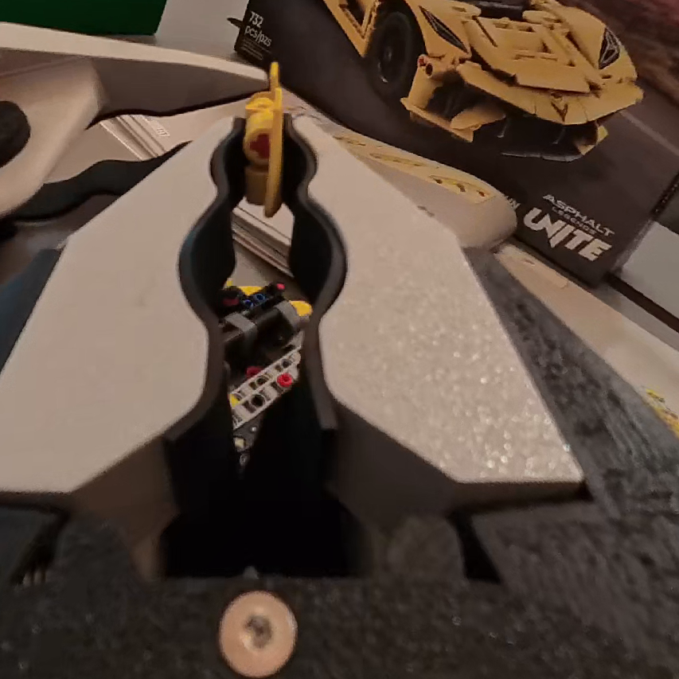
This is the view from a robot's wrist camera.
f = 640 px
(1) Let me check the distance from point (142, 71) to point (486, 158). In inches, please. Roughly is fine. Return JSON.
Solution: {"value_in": 15}
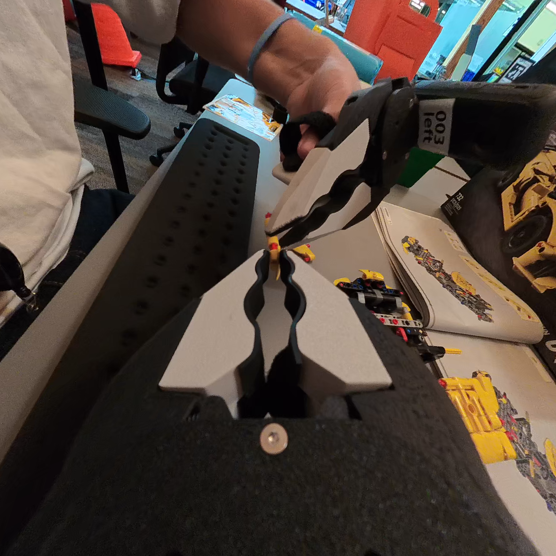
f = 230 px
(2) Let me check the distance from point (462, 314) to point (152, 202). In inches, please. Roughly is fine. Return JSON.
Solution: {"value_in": 15}
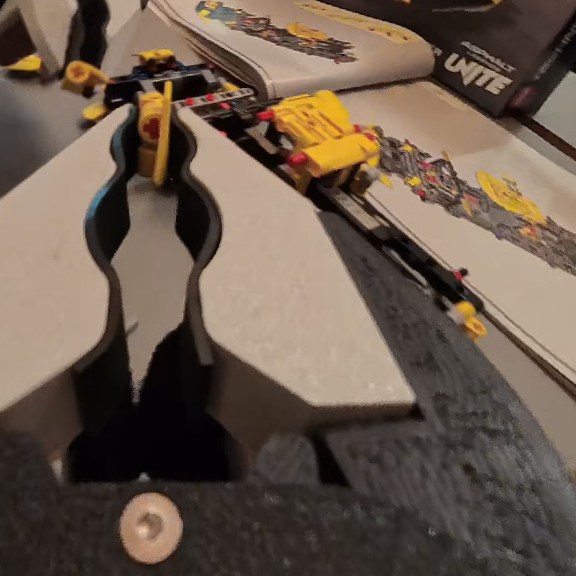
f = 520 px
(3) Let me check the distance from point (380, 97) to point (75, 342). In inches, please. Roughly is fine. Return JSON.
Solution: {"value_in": 16}
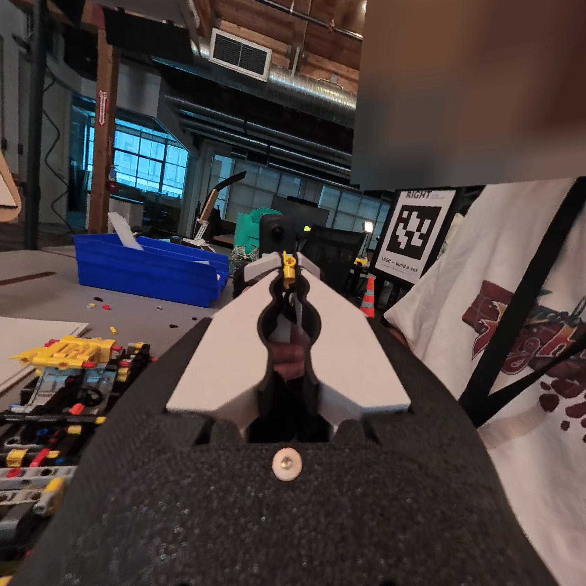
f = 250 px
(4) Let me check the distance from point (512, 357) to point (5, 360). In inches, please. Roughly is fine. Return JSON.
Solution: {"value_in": 20}
